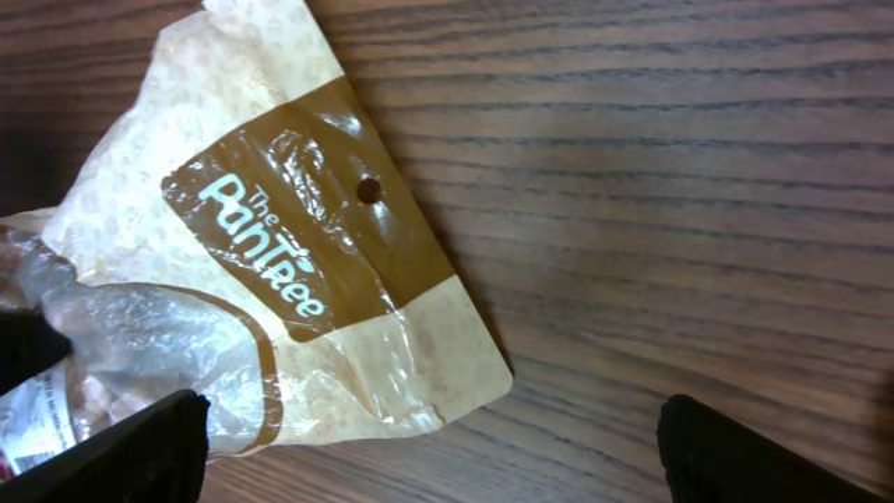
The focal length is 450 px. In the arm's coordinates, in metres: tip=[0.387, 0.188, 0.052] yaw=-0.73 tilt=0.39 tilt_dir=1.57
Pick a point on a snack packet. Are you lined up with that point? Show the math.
Snack packet: pixel (233, 267)
Where the gripper would land: (489, 332)
Gap right in the image ≈ -0.077 m
Gap up in the image ≈ 0.021 m
Image right, in the arm's axes = (cos(yaw), sin(yaw)) = (cos(-0.73), sin(-0.73)) = (0.745, -0.667)
Image up, in the arm's axes = (-sin(yaw), cos(yaw)) = (0.667, 0.745)
Move = gap right · image right + gap up · image up = -0.077 · (0.745, -0.667) + 0.021 · (0.667, 0.745) = (-0.043, 0.067) m
Goal = tip + move = (0.387, 0.188) + (-0.043, 0.067) = (0.344, 0.255) m
Length of the move = √((-0.043)² + 0.067²) = 0.080 m
Lined up (within 0.02 m)? 0.080 ≥ 0.02, so no
